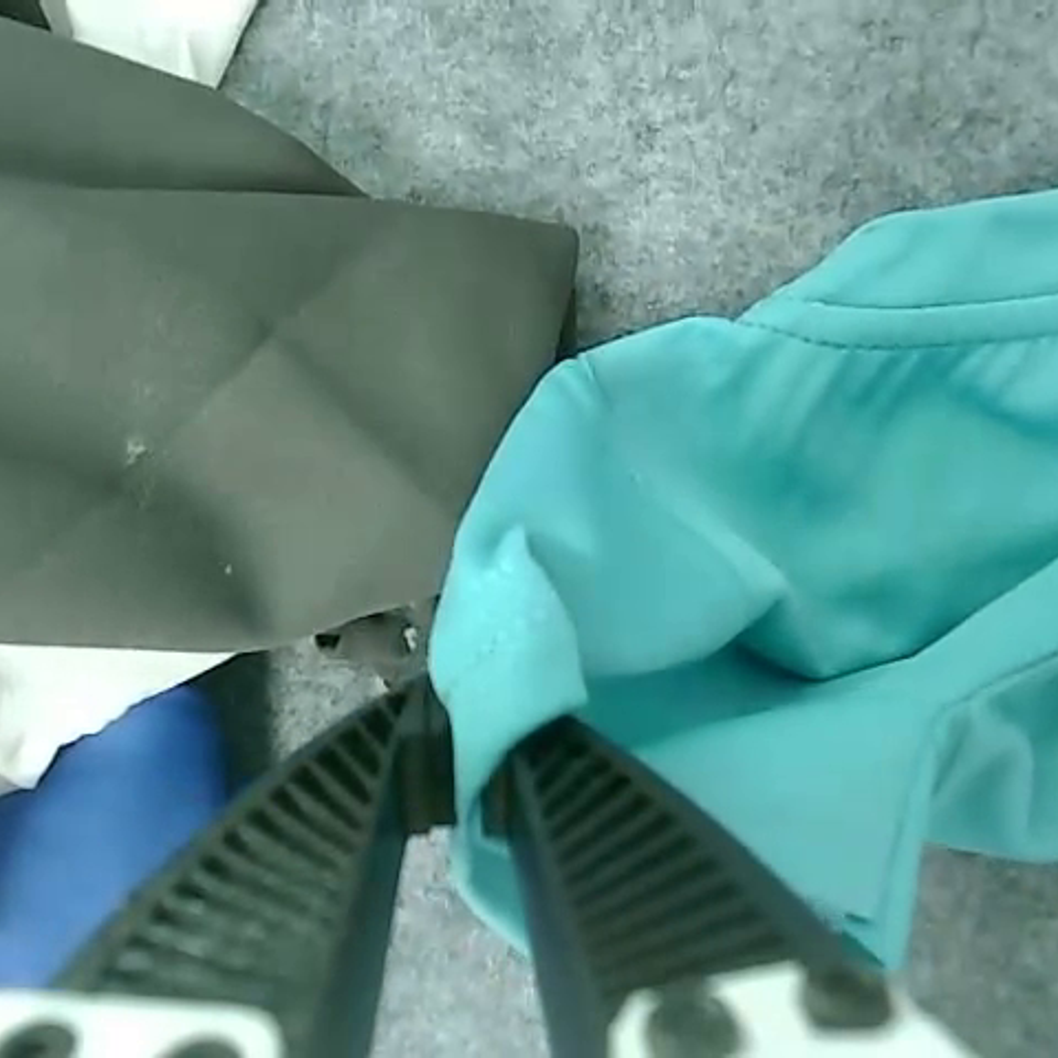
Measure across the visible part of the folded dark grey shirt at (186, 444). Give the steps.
Actual span ≈ 10.1 cm
Endpoints: (179, 648), (199, 87)
Span in pixels = √((199 - 179)² + (648 - 87)²) = 561 px
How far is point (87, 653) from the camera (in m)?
0.174
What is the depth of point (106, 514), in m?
0.152
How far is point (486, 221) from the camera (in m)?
0.187
